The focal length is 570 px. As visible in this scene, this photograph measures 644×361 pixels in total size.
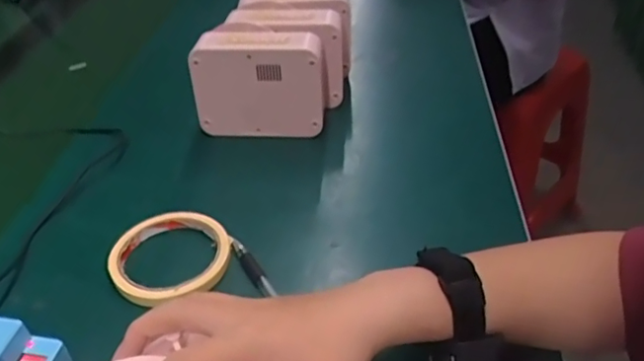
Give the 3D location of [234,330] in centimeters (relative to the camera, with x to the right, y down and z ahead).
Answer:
(-4.9, 8.4, 31.6)

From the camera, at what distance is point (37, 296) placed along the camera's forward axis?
42.9cm

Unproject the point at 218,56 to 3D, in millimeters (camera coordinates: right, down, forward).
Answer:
(-99, -119, 541)

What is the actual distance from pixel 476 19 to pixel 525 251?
81.1 centimetres

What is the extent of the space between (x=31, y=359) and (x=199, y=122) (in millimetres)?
292

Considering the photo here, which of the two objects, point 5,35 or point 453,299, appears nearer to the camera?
point 453,299

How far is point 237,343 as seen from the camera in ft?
1.022

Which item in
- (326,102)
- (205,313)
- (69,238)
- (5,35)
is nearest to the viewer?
(205,313)

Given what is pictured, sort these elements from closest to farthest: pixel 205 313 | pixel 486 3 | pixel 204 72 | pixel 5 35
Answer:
pixel 205 313
pixel 204 72
pixel 5 35
pixel 486 3

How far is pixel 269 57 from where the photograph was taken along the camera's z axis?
21.00 inches

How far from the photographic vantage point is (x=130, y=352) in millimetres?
330

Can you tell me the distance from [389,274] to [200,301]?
0.119 meters

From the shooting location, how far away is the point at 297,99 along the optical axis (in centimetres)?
55.9

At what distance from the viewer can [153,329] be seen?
328 mm

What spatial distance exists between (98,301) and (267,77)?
254 millimetres

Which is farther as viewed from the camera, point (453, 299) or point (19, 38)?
point (19, 38)

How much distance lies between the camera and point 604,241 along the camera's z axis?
0.394 metres

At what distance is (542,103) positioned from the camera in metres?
1.192

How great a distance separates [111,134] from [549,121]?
102.1 cm

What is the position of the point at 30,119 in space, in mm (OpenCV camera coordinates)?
(-309, -64, 599)

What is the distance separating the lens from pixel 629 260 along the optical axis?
363mm

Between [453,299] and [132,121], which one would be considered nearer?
[453,299]

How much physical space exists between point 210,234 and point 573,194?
1272mm
